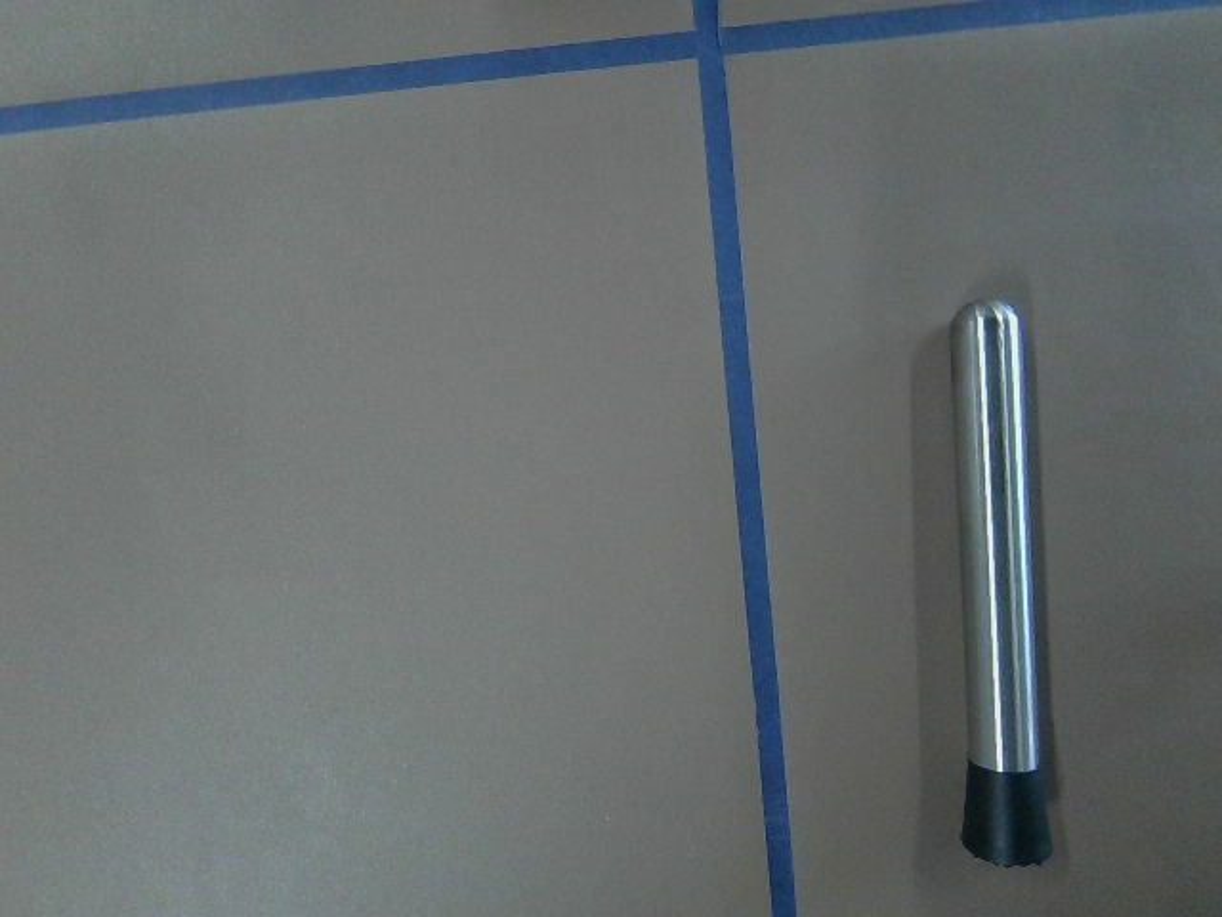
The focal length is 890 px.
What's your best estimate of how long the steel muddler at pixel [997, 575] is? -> 20.8 cm
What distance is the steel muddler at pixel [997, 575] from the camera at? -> 32.6 cm
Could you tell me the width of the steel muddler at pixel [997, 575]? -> 2.7 cm
